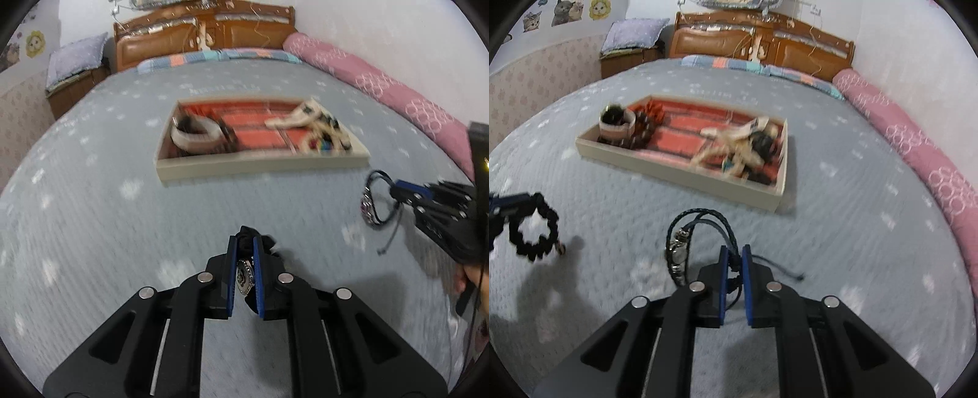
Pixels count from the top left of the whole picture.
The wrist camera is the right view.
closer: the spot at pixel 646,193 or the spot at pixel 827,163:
spot at pixel 646,193
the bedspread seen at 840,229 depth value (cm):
21
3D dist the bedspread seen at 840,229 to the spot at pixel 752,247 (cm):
12
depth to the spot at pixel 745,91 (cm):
62
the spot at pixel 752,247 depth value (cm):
18
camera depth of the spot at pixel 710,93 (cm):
53
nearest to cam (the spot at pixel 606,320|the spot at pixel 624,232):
spot at pixel 606,320
